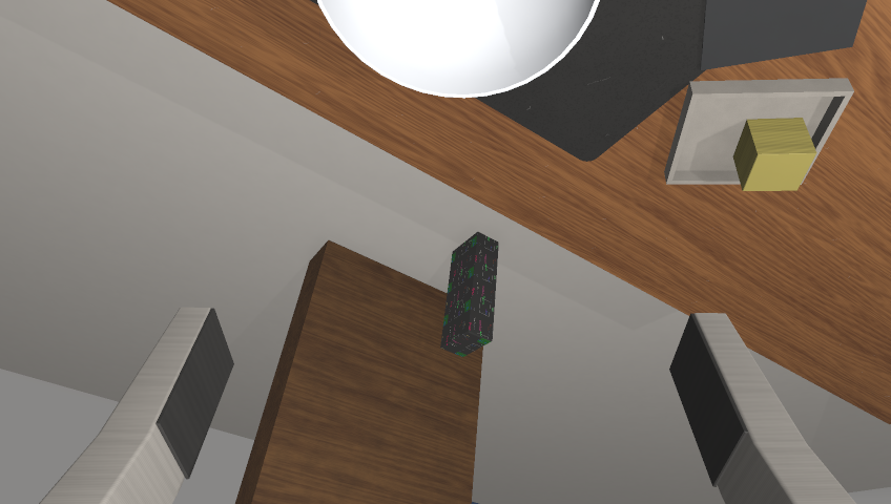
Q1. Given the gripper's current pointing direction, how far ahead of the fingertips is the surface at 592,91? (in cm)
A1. 39.7 cm

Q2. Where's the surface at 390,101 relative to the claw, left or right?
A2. Left

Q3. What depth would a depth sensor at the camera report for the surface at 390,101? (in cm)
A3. 52.2 cm

